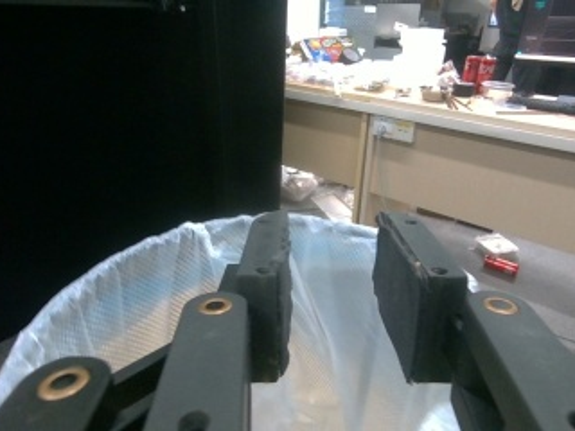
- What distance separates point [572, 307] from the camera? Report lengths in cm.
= 154
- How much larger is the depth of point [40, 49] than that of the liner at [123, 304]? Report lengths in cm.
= 77
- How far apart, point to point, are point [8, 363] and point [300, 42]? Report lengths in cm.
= 189
